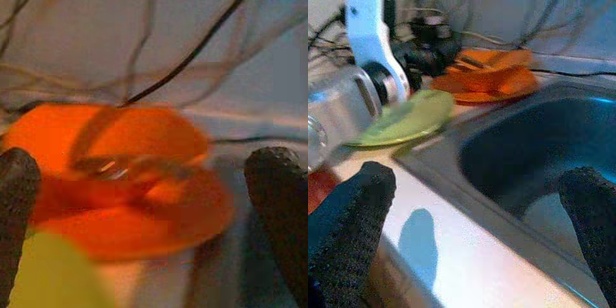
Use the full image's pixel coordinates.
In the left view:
the surface at x=115, y=200 depth (from camera) - 28.7 centimetres
the surface at x=184, y=108 depth (from camera) - 46.7 centimetres
the orange bowl at x=115, y=150 depth (from camera) - 37.0 centimetres
the orange plate at x=140, y=224 depth (from camera) - 27.7 centimetres
the surface at x=217, y=121 depth (from camera) - 45.6 centimetres
the surface at x=199, y=264 depth (from camera) - 24.8 centimetres
the surface at x=4, y=268 depth - 7.2 centimetres
